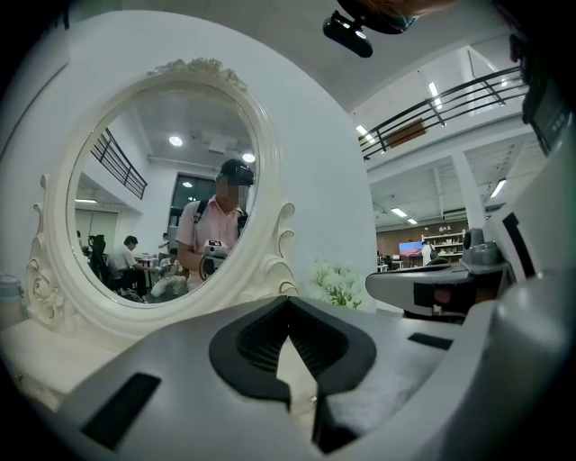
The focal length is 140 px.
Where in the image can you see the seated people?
(125,266)

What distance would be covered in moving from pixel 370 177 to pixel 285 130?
9.122 ft

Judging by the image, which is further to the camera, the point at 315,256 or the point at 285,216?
the point at 315,256

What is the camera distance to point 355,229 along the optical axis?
51.9 cm

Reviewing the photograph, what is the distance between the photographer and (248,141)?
12.07 inches

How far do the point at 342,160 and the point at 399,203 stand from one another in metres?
4.355

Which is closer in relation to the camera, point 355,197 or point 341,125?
point 355,197

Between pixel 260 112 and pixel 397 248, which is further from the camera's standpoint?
pixel 397 248

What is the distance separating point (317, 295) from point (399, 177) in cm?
305.1

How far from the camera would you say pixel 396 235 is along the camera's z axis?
4.469 metres

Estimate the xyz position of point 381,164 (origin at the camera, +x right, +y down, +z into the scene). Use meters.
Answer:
(1.786, -1.266, 2.150)

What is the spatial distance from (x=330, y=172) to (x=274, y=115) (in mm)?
273

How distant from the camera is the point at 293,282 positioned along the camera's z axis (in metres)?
0.284

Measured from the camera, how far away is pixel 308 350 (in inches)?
2.95

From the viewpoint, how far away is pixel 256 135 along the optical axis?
0.300m

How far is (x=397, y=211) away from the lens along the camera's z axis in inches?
143.85

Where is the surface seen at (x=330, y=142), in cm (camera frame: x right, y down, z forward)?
(18.6, -38.2, 51.6)

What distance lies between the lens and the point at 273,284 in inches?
10.38
